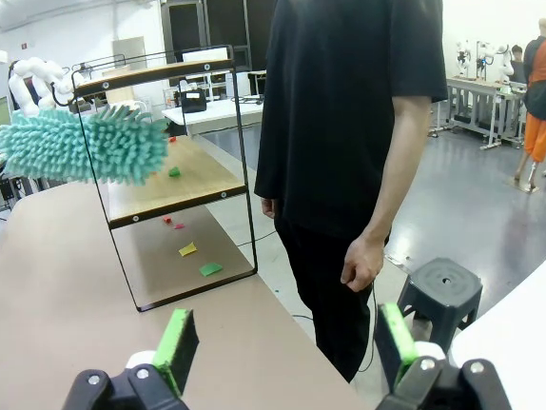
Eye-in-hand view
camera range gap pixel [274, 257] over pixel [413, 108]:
5.3 ft
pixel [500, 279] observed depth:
5.4 ft
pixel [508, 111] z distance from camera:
11.4 ft
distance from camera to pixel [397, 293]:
5.5 ft
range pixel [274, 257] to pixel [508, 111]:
11.8 ft
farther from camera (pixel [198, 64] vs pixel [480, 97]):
Pixel [480, 97]
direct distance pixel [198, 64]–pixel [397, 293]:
5.3 ft
